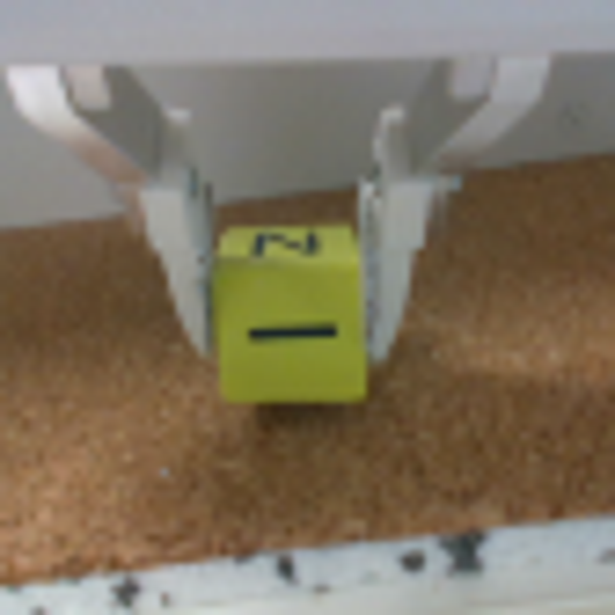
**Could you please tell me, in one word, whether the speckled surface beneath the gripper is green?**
Brown.

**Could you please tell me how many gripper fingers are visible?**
Two gripper fingers.

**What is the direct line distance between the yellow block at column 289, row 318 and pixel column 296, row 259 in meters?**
roughly 0.013 m

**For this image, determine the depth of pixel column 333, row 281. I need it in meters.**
roughly 0.170 m

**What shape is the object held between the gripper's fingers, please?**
A cube.

